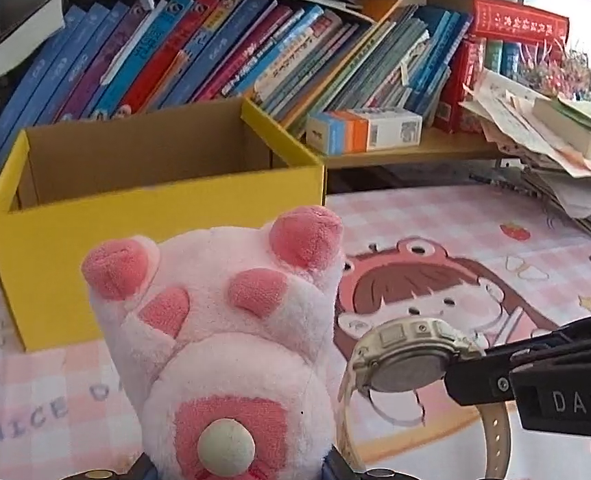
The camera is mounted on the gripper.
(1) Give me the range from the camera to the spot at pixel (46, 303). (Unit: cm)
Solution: 33.3 centimeters
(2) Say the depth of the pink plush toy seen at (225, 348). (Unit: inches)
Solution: 4.9 inches
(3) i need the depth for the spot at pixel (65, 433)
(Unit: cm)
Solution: 28.5 centimeters
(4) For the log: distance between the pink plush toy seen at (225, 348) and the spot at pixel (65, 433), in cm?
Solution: 22.5 centimeters
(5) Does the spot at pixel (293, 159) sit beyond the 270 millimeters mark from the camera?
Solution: yes
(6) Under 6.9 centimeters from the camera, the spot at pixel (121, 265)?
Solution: no
